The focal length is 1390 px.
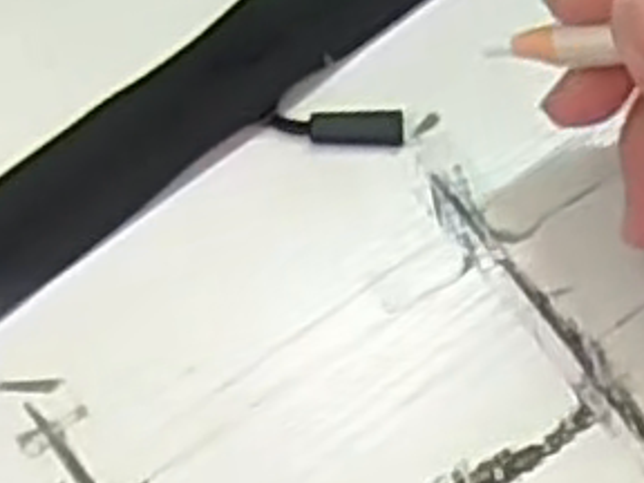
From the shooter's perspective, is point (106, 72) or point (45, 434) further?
point (106, 72)

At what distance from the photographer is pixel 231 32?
366mm

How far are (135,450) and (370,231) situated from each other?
0.079m

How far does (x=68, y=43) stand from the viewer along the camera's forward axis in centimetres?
36.5

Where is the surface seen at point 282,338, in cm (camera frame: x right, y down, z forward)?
(-0.9, 2.4, 33.5)

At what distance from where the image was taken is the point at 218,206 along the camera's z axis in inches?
13.72

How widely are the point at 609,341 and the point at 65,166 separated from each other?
14.3 centimetres

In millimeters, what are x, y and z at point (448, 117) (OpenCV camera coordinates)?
(33, -32, 361)

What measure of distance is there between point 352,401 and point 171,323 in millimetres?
48

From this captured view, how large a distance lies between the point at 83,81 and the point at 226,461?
10.8cm

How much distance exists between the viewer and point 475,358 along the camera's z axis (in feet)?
1.106

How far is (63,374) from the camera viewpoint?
1.090 ft

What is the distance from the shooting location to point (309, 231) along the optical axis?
1.137 ft

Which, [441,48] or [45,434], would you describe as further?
[441,48]

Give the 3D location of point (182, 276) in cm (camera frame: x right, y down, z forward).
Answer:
(-3.4, 0.9, 34.2)

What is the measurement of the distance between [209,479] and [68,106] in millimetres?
105

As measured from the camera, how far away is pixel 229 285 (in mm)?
340

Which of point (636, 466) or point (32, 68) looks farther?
point (32, 68)

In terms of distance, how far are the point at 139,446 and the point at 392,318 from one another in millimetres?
68

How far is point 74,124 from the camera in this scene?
1.173 feet

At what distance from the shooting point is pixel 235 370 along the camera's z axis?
332mm
